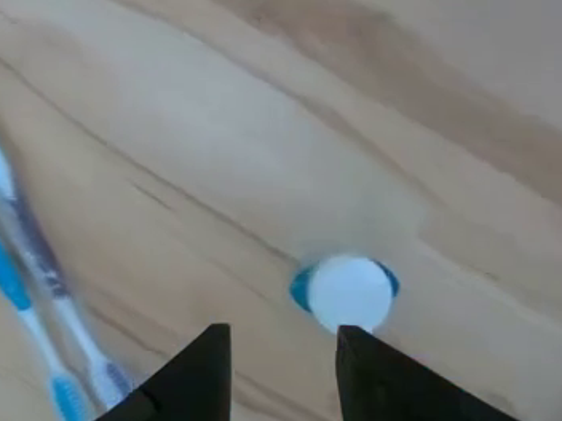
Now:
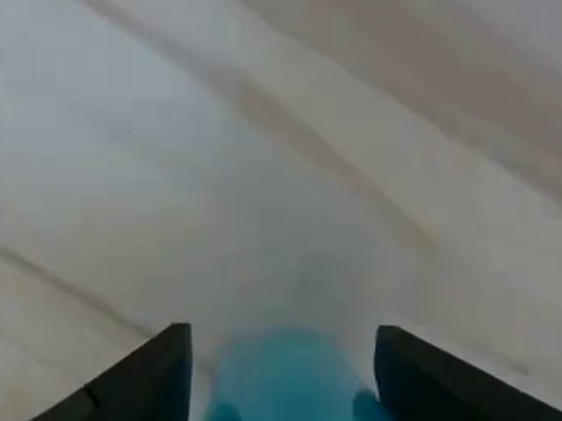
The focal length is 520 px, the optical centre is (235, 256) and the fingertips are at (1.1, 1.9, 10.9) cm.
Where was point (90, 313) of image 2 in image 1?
[245, 239]
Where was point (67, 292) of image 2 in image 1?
[232, 227]
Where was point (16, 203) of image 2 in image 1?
[204, 175]
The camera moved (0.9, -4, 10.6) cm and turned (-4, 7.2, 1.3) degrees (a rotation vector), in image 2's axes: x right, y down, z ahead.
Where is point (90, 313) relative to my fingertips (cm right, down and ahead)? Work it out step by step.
Same point in image 1: (245, 239)
Lens distortion: small
With the camera's turn undone = (245, 239) rotated by (4, -7.2, -1.3) degrees = (179, 203)
Parallax in y = 203 - 313 = -110 px
Pixels from centre = 203 - 256 = -53 px
Depth = (focal length * move down - pixels from centre * move ahead) / parallax = (520 * (-4) - (-53) * 10.6) / (-110) = (-2080 - (-561.8)) / (-110) = -1518.2 / (-110) = 13.8 cm
Right of the camera = (x - centre x) * depth / focal length = (90 - 235) * 13.8 / 520 = -3.8 cm
Down from the camera = (y - centre y) * depth / focal length = (313 - 256) * 13.8 / 520 = 1.5 cm
Offset = (right, down, depth) - fingertips = (-3.8, 1.5, 13.8) - (1.1, 1.9, 10.9) = (-4.9, -0.4, 2.9) cm
Between the fingers? no
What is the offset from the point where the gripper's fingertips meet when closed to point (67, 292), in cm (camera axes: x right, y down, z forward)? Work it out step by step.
Same point in image 1: (232, 227)
Lens distortion: small
With the camera's turn undone = (232, 227) rotated by (4, -7.2, -1.3) degrees = (165, 191)
Parallax in y = 191 - 292 = -101 px
Pixels from centre = 191 - 256 = -65 px
Depth = (focal length * move down - pixels from centre * move ahead) / parallax = (520 * (-4) - (-65) * 10.6) / (-101) = (-2080 - (-689)) / (-101) = -1391 / (-101) = 13.8 cm
Right of the camera = (x - centre x) * depth / focal length = (67 - 235) * 13.8 / 520 = -4.5 cm
Down from the camera = (y - centre y) * depth / focal length = (292 - 256) * 13.8 / 520 = 1.0 cm
Offset = (right, down, depth) - fingertips = (-4.5, 1.0, 13.8) - (1.1, 1.9, 10.9) = (-5.6, -0.9, 2.9) cm
Between the fingers? no
